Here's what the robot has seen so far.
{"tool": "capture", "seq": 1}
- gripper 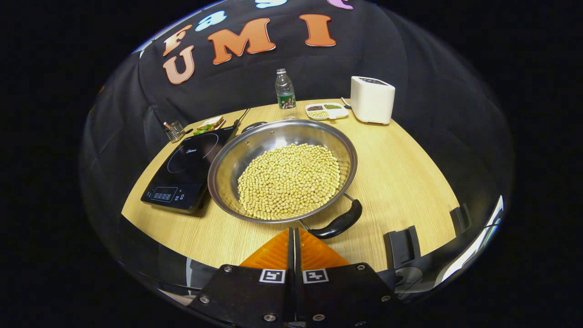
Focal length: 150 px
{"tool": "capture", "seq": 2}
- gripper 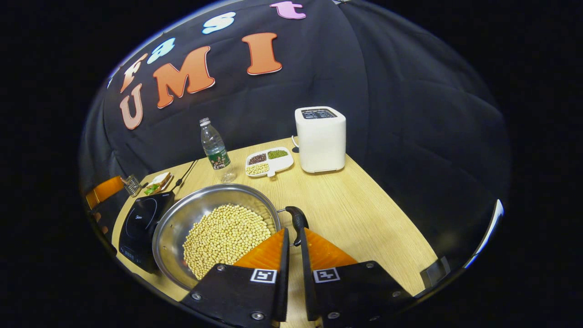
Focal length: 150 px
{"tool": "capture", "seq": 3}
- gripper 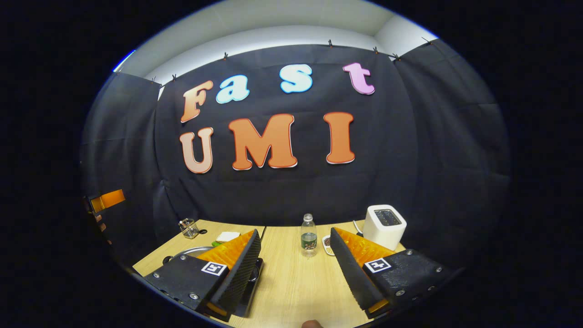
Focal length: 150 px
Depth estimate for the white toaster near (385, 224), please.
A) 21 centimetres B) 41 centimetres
B
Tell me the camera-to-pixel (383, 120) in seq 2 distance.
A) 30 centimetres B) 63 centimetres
B
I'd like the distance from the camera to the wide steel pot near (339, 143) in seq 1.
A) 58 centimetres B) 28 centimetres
B
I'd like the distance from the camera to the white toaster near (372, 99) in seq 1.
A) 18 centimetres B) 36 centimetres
B
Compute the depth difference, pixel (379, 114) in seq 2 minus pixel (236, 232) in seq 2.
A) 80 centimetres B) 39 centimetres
B
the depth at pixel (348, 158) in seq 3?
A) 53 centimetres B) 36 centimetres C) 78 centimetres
C
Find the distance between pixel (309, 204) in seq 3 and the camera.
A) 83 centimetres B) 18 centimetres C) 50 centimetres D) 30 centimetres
A
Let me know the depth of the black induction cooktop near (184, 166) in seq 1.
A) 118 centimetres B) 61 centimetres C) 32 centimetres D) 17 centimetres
C
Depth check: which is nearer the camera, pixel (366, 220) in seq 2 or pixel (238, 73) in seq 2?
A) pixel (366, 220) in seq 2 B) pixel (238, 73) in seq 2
A
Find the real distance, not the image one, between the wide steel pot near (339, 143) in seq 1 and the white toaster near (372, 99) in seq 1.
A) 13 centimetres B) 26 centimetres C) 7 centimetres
B
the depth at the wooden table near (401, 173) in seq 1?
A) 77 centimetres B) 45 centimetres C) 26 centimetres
C
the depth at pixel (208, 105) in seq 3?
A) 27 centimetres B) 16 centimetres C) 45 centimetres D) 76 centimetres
D
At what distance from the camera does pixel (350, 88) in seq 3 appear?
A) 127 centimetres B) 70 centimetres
B
